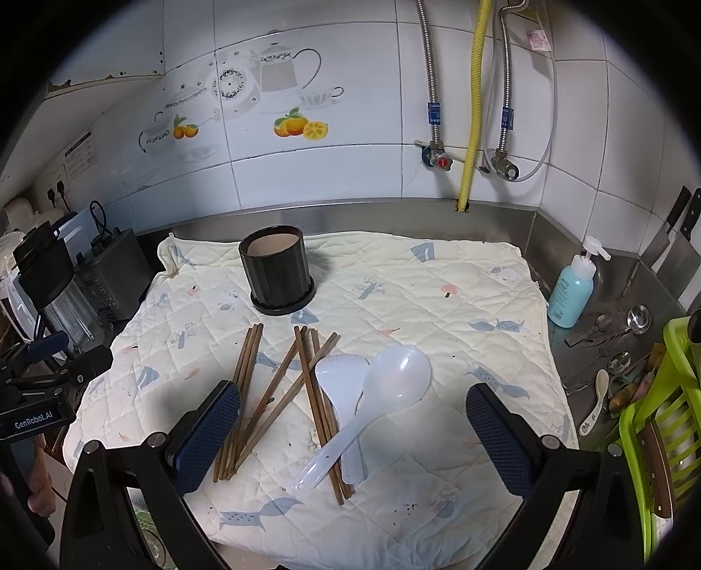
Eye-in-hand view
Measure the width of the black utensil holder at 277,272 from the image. approx. 9.8 centimetres
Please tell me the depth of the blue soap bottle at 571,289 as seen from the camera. approx. 32.6 centimetres
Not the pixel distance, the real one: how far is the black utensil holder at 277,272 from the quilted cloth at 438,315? approx. 24.9 centimetres
